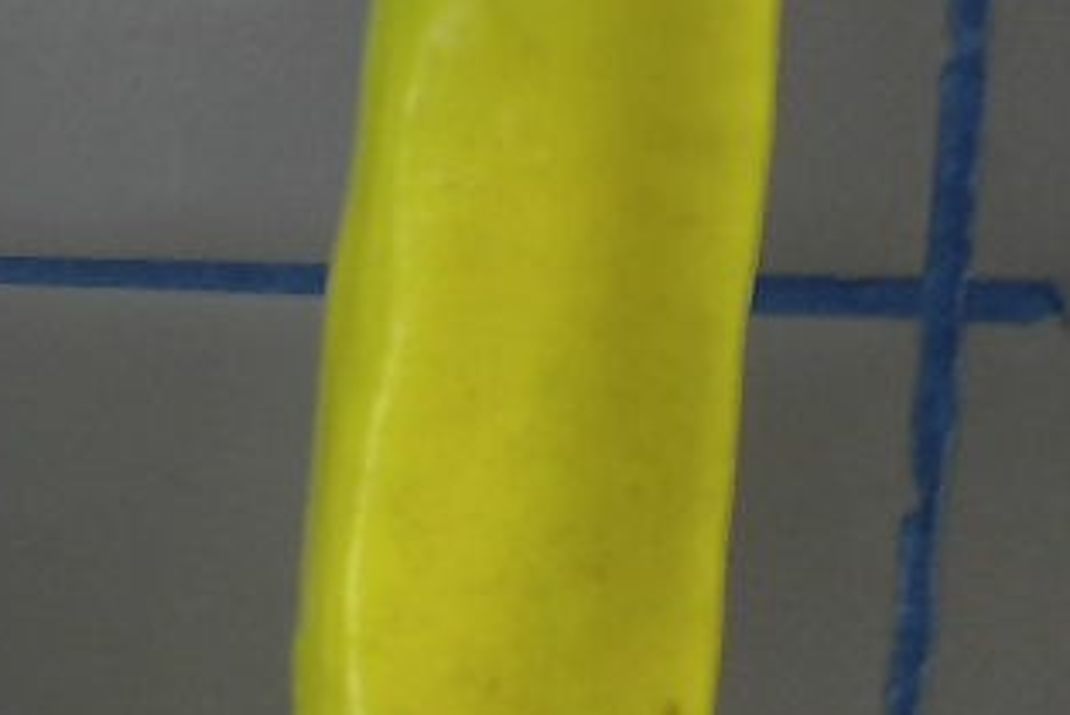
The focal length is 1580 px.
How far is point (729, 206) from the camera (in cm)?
11.4
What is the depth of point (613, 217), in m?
0.11
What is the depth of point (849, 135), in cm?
37.4
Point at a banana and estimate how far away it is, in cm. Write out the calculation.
Pixel: (562, 138)
Endpoints: (334, 283), (746, 315)
Size in pixels = √((746 - 334)² + (315 - 283)²) = 413 px
Physical size ≈ 3.0 cm
Depth = focal length × physical size / size in pixels = 1580 × 3.0 / 413 = 11.5 cm
